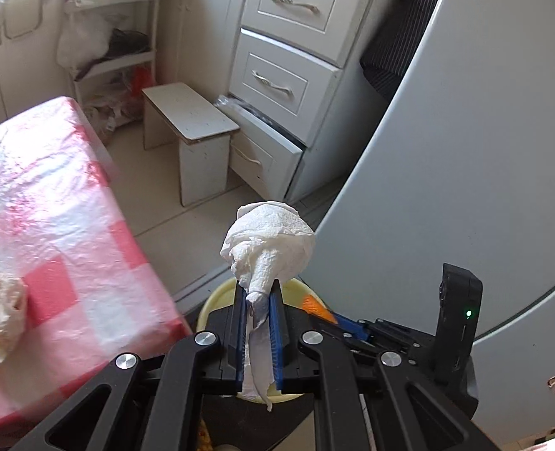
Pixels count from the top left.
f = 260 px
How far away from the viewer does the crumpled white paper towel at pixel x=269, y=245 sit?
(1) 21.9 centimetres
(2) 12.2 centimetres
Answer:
2
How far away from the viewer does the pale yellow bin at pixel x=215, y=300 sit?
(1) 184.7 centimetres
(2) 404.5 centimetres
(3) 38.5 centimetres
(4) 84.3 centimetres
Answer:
3
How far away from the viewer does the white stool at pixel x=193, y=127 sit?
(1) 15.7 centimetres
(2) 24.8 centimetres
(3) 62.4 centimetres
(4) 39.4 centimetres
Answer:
3
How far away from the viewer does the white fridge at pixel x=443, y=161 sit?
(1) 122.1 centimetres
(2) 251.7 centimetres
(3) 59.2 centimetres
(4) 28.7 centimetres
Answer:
4
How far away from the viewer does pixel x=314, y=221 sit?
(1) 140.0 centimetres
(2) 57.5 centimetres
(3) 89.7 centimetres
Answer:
3
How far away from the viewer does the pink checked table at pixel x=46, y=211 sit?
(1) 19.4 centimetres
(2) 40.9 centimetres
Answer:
1
